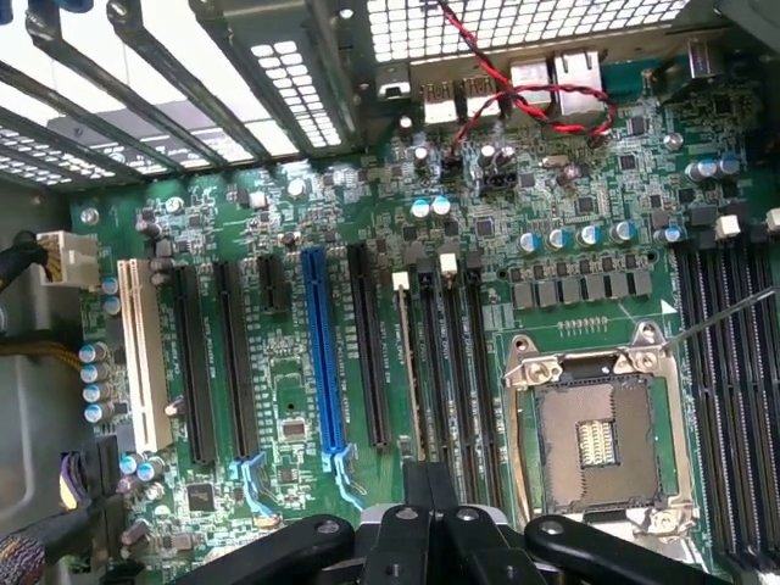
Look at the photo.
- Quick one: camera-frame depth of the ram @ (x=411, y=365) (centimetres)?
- It's about 21.4 centimetres away.
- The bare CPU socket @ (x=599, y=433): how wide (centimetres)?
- Best guess: 4.8 centimetres.
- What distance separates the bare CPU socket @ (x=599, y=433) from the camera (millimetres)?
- The depth is 213 millimetres.
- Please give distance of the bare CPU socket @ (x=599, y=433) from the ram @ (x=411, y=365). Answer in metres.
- I get 0.089 metres.
